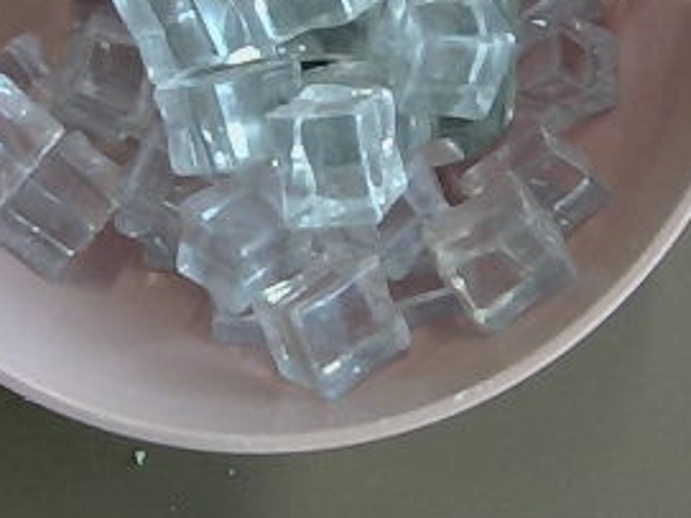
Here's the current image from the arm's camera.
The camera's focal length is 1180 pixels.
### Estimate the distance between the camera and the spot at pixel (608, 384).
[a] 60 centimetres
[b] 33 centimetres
[b] 33 centimetres

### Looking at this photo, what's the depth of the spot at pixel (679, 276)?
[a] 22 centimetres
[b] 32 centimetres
[b] 32 centimetres

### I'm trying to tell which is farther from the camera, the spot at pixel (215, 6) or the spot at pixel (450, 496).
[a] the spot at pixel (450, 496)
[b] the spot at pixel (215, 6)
[a] the spot at pixel (450, 496)

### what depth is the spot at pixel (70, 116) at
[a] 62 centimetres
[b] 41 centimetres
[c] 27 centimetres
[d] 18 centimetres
[c] 27 centimetres

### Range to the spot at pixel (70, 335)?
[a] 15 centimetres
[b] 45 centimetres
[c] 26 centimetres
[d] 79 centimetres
[c] 26 centimetres

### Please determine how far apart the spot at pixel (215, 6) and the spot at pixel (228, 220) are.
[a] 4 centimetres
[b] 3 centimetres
[a] 4 centimetres

